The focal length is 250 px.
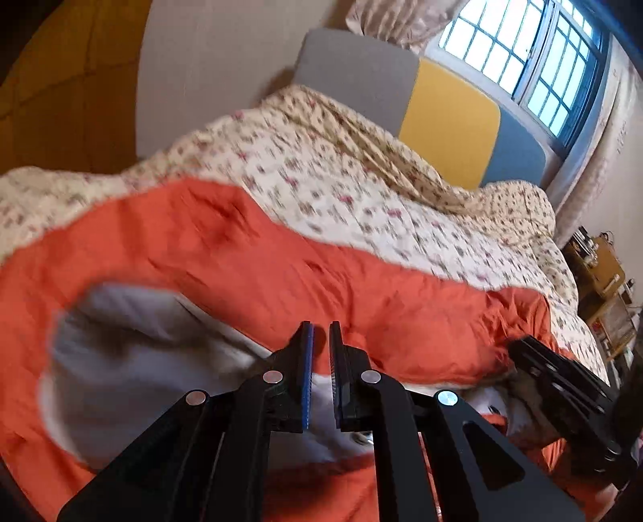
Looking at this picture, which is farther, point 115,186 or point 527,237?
point 527,237

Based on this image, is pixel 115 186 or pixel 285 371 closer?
pixel 285 371

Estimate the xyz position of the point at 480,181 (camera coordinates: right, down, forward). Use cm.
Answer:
(60.7, -33.2, 76.0)

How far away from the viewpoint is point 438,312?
16.2 cm

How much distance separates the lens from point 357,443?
9.6 cm

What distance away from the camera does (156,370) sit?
0.09 metres

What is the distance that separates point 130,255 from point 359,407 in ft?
0.50

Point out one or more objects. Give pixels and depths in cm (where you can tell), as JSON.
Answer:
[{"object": "orange padded jacket", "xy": [241, 261], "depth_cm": 13.3}, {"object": "floral quilt", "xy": [342, 181], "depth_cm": 48.0}, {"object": "barred window", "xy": [523, 48]}]

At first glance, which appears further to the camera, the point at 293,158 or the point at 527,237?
the point at 527,237

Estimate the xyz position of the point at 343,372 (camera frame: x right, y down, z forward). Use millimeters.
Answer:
(7, 34, 76)

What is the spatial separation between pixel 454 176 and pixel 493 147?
23.2cm

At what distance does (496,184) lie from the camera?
29.23 inches

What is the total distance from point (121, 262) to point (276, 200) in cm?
27.8

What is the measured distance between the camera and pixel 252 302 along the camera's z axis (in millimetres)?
118

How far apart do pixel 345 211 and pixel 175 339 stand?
14.05 inches

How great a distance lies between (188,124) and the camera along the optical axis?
39.75 inches

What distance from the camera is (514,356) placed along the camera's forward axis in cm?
14.3

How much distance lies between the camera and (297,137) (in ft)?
1.93
